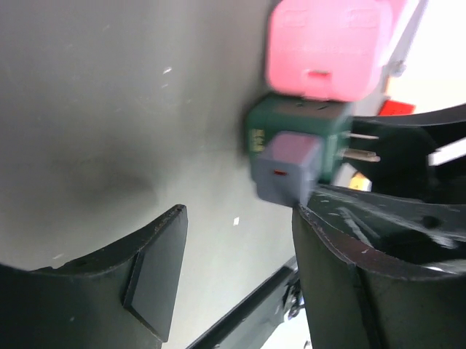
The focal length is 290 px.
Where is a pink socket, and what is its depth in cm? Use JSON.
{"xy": [329, 43], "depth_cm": 15.5}
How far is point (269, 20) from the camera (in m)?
0.176
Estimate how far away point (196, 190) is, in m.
0.178
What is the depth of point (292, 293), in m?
0.467
